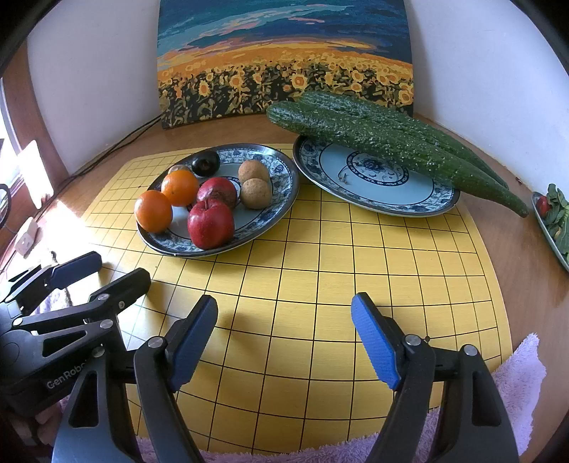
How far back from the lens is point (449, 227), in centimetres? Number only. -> 15.5
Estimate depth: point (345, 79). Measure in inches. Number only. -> 11.7
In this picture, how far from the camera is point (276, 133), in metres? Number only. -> 0.282
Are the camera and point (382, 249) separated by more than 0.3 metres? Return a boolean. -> false
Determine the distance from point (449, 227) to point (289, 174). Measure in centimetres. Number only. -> 15.3
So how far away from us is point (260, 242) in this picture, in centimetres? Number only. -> 15.6
